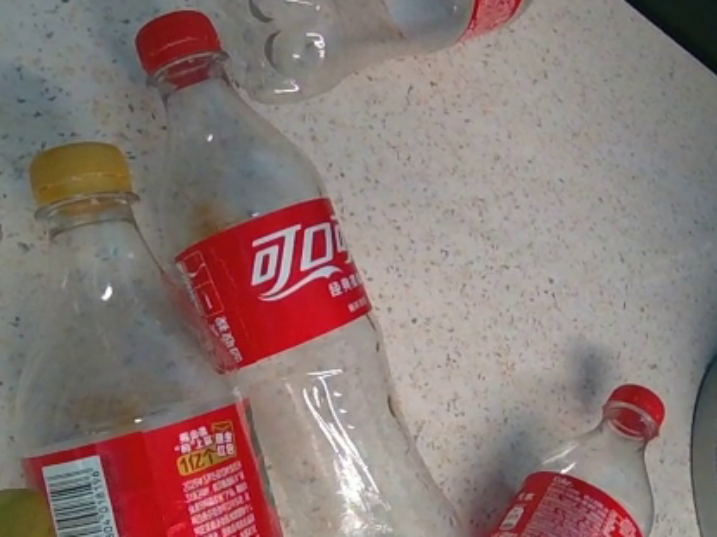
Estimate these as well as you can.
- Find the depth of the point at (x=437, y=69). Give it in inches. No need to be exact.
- Approximately 15 inches.
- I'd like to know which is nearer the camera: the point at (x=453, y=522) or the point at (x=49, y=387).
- Pretty sure it's the point at (x=49, y=387).
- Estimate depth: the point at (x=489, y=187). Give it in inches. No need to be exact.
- Roughly 15 inches.
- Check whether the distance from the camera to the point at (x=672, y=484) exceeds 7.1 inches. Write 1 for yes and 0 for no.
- 1
